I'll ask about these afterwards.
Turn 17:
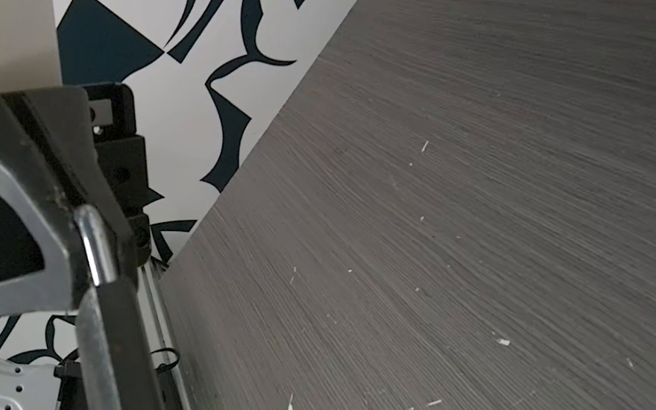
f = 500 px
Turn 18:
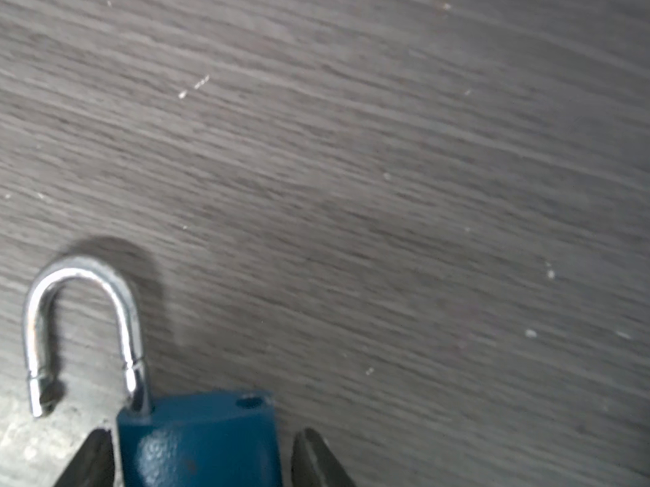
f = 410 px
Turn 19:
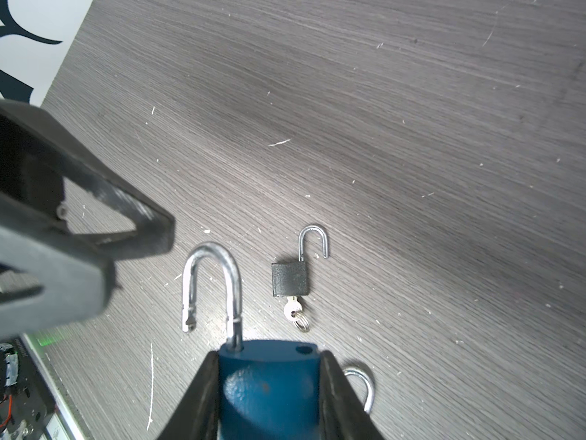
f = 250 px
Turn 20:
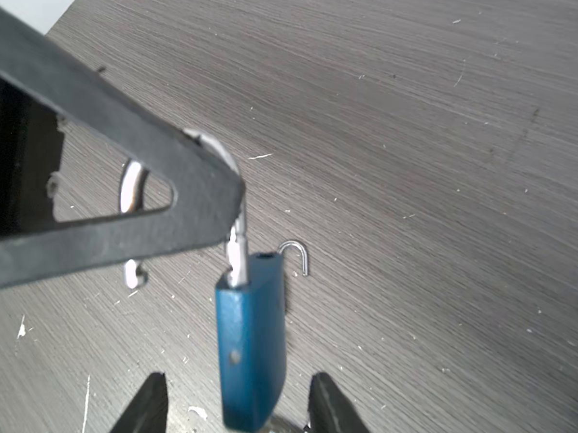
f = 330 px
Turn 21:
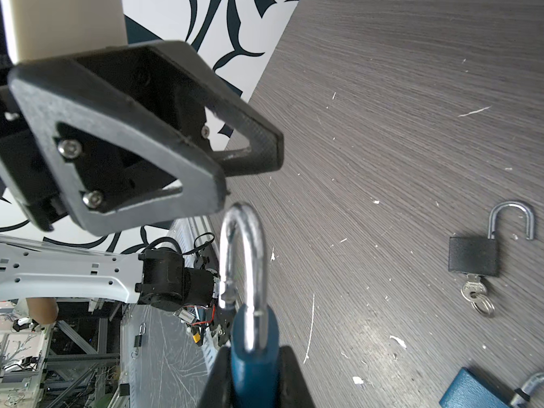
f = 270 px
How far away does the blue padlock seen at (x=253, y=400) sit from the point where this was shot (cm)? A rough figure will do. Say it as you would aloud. seven centimetres
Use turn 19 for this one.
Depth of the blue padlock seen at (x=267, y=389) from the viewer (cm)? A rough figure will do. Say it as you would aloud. eight centimetres
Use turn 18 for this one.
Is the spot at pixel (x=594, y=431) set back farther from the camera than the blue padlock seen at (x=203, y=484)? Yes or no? yes
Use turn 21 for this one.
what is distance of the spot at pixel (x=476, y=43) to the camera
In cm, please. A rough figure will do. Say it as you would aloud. twenty-eight centimetres
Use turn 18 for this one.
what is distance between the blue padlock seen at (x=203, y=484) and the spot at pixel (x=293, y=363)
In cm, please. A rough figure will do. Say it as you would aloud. three centimetres
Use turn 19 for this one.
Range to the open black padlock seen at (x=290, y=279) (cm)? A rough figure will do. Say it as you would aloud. twenty-two centimetres
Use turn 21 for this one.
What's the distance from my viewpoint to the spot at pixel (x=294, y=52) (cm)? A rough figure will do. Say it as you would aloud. fifty-two centimetres
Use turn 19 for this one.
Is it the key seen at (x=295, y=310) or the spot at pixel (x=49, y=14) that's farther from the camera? the spot at pixel (x=49, y=14)
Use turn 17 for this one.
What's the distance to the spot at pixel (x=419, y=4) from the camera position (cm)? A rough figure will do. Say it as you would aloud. fifty-nine centimetres
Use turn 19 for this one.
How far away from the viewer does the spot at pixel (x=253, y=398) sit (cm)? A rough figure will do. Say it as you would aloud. eight centimetres
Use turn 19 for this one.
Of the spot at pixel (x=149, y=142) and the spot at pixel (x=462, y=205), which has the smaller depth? the spot at pixel (x=462, y=205)
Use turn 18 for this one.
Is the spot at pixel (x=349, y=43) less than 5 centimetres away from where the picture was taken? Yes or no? no
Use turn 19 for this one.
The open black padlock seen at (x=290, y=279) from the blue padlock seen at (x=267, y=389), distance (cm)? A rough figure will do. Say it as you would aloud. fourteen centimetres
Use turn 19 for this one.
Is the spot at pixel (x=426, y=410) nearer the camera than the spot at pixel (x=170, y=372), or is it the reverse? the spot at pixel (x=426, y=410)
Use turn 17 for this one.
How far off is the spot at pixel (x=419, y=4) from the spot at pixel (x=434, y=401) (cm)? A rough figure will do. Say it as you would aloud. thirty-nine centimetres
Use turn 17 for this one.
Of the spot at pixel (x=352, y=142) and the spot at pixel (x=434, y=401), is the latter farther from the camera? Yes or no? no
